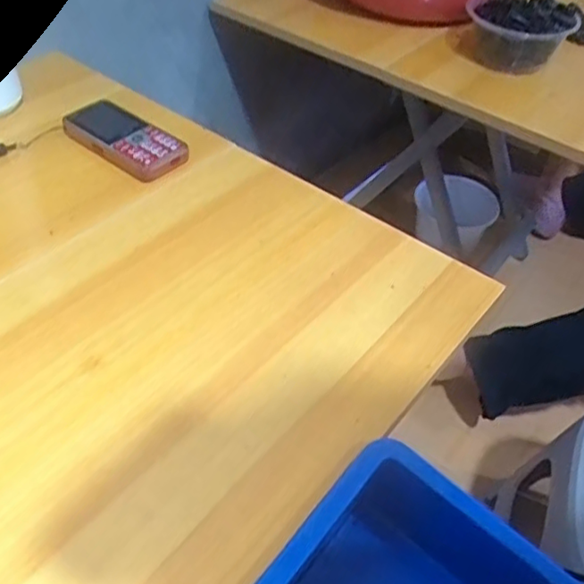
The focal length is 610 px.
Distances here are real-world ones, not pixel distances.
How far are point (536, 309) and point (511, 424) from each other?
413 mm

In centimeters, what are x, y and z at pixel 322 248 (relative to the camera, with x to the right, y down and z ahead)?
(2.6, -3.7, 51.5)

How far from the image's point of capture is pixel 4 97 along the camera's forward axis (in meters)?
0.638

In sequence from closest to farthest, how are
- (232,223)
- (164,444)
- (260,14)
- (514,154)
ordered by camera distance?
(164,444) < (232,223) < (260,14) < (514,154)

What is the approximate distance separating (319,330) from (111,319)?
0.156 m

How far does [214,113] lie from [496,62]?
459mm

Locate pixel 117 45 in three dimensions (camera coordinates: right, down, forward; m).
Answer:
(-0.248, -0.351, 0.862)

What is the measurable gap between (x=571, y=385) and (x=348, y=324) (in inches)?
21.89

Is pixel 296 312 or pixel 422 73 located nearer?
pixel 296 312

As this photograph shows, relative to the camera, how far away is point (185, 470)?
0.368m

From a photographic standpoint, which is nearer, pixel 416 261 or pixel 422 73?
pixel 416 261

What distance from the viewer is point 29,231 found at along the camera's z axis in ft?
1.686

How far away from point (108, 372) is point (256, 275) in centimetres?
14.2

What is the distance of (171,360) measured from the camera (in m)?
0.431

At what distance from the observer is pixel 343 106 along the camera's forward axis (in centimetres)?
119.4

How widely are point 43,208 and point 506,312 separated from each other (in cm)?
106.7

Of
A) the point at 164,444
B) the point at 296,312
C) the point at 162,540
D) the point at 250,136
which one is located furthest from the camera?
the point at 250,136

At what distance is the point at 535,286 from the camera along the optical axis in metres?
1.306

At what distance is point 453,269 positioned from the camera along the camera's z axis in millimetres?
503

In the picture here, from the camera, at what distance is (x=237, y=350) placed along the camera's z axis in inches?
17.40

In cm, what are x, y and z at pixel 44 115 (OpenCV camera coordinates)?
(-25.7, -18.3, 62.8)

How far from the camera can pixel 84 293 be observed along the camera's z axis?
18.27 inches

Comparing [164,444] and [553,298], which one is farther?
[553,298]
